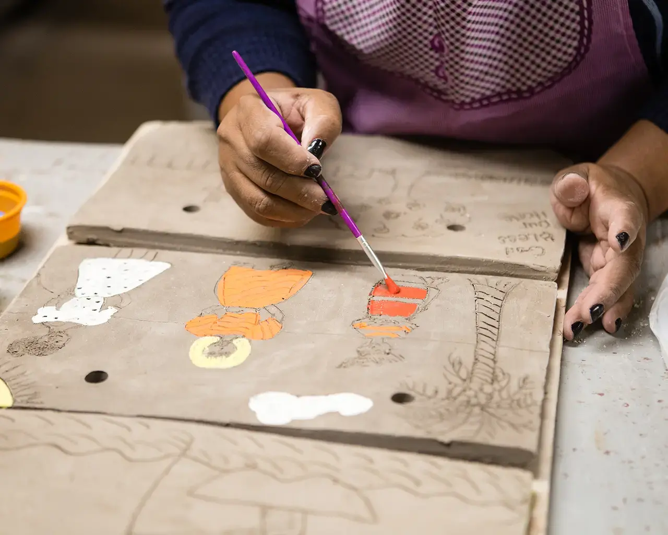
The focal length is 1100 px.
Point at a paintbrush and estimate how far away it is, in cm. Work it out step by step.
Location: (322, 181)
Edges: (234, 52), (396, 293)
Apparent span = sqrt((396 - 234)^2 + (293 - 52)^2) = 290 px
Real span: about 16.8 cm
Depth = focal length * real span / apparent span = 1100 * 16.8 / 290 = 63.7 cm
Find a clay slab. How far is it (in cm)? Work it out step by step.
Location: (369, 186)
Edges: (96, 195), (553, 214)
Apparent span = sqrt((553 - 96)^2 + (214 - 195)^2) = 457 px
Real span: about 28.6 cm
Depth = focal length * real span / apparent span = 1100 * 28.6 / 457 = 68.8 cm
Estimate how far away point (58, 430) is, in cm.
54.3
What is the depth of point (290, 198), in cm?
63.8
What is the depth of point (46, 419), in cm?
54.8
